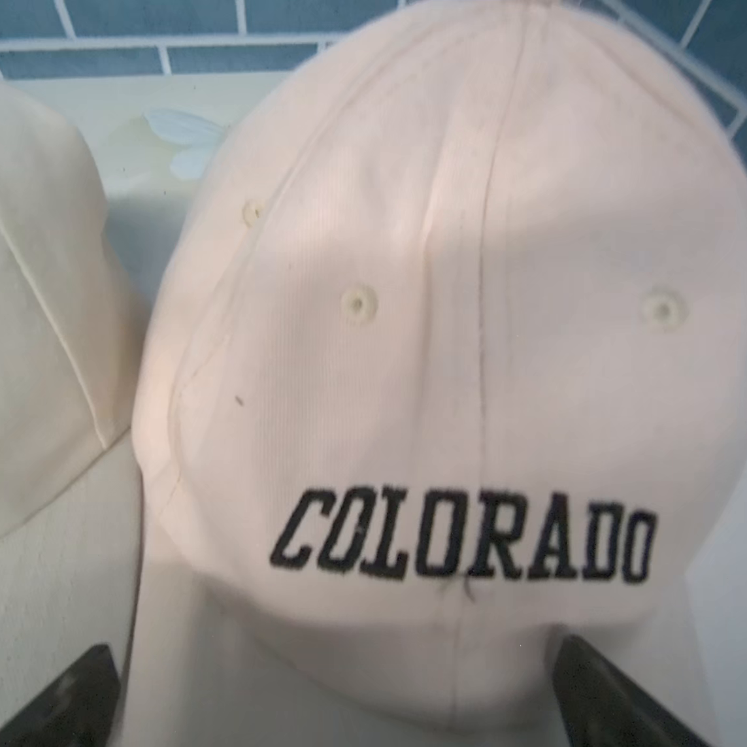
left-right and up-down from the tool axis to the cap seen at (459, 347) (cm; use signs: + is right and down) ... +3, -6
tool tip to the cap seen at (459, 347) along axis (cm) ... 3
